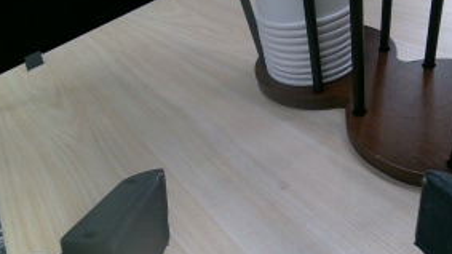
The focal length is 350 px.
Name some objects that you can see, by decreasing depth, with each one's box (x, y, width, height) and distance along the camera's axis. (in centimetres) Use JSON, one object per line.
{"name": "white paper cup", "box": [267, 64, 84, 22], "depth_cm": 24.3}
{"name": "white paper cup", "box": [265, 46, 86, 24], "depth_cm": 23.9}
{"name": "white paper cup", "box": [272, 54, 79, 23], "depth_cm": 23.1}
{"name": "white paper cup", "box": [260, 32, 91, 27], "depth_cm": 22.2}
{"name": "white paper cup", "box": [260, 29, 90, 22], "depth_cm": 21.8}
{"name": "white paper cup", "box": [259, 14, 91, 28], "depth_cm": 21.4}
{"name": "white paper cup", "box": [257, 5, 93, 30], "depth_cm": 21.2}

